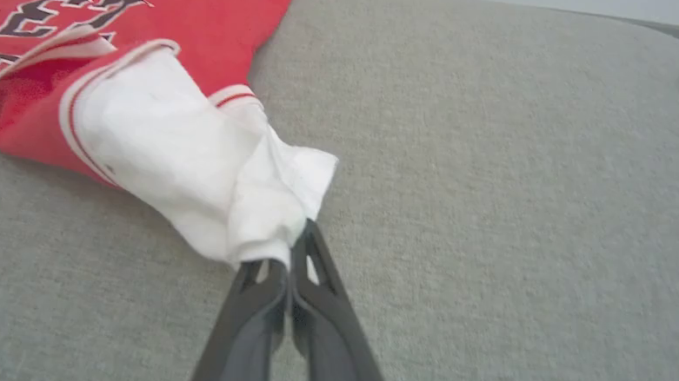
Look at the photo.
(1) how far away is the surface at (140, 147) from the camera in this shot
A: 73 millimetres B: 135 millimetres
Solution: B
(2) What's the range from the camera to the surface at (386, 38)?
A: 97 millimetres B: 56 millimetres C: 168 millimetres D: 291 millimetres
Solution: D
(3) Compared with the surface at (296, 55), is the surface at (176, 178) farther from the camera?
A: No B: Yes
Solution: A
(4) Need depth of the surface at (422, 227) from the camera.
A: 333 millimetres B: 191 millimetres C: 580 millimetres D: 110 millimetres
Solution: B
